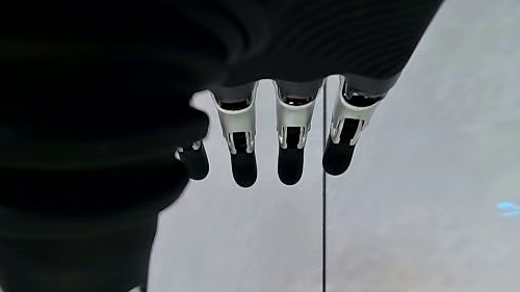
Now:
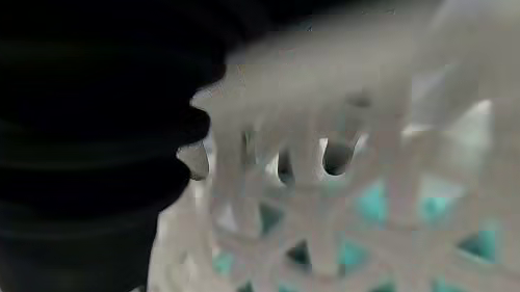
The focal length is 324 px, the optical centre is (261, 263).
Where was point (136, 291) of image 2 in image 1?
on the gripper
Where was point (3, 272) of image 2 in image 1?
on the gripper
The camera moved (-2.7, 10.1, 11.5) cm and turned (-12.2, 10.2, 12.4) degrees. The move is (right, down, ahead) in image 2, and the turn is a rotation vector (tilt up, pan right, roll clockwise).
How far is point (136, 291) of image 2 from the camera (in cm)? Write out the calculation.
Same point in image 1: it moves with the camera, so can't triangulate
Estimated depth ≈ 7.5 cm
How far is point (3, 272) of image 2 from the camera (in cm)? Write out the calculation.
Same point in image 1: it moves with the camera, so can't triangulate
Estimated depth ≈ 6.4 cm
